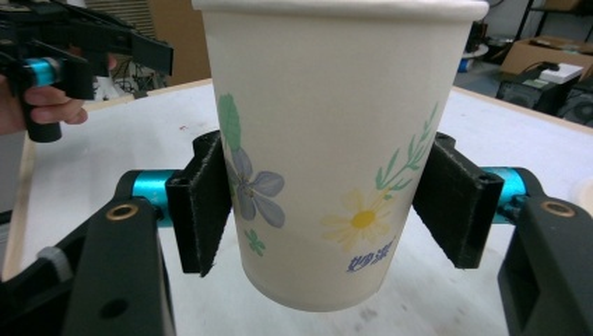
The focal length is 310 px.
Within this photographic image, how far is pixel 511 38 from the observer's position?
283.9 centimetres

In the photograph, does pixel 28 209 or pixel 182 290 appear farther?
pixel 28 209

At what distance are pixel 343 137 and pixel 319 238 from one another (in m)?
0.029

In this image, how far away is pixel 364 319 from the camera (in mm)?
163

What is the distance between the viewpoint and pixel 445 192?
0.082 meters

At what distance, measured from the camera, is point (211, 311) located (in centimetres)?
16.9

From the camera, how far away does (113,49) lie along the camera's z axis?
244mm

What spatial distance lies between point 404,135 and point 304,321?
13.2cm

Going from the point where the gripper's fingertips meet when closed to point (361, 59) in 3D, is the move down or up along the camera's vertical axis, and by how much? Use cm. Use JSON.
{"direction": "up", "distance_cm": 2.6}

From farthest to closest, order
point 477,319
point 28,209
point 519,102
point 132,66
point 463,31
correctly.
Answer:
point 132,66 > point 519,102 > point 28,209 > point 477,319 > point 463,31

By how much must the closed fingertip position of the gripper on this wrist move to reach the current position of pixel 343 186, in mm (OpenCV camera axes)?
(2, -2, -42)

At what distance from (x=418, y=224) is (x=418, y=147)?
16.5 centimetres

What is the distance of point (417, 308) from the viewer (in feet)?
0.548

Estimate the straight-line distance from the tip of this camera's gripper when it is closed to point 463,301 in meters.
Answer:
0.124

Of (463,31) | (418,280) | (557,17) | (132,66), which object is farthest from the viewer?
(557,17)

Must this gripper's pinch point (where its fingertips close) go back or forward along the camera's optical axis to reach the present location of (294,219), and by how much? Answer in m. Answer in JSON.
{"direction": "back", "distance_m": 0.035}

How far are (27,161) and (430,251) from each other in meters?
0.379

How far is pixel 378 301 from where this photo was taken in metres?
0.171

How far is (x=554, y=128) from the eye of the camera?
33.9cm

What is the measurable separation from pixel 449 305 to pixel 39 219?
0.294m

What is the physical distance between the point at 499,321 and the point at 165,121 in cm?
36.9

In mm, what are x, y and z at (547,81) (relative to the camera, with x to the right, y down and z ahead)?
(1089, -371, 1308)

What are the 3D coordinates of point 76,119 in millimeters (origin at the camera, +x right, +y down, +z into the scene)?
(-200, -43, 274)

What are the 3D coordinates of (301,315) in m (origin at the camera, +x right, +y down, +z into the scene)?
(0.003, 0.081, 0.166)

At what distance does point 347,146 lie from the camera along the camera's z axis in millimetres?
65

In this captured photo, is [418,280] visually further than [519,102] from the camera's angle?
No

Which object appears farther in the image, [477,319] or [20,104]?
[20,104]
